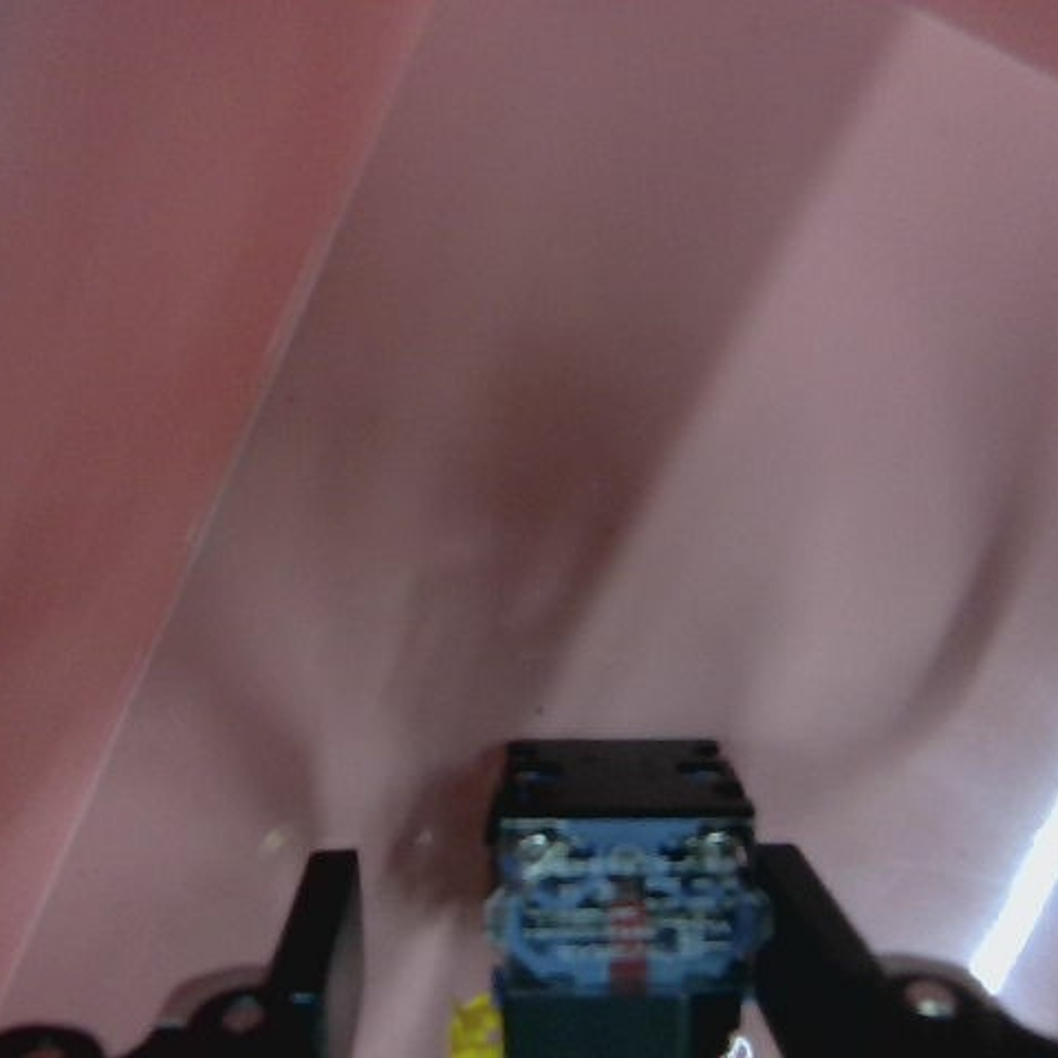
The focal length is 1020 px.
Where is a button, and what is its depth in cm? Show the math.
Location: (618, 904)
Endpoints: (492, 898), (772, 898)
Size in the image = 772 - 492 = 280 px
Real size ≈ 3.5 cm
Depth = focal length × real size / size in the image = 1020 × 3.5 / 280 = 12.8 cm
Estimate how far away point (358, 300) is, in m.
0.147
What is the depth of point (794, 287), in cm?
14.4
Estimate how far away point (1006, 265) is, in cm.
14.1
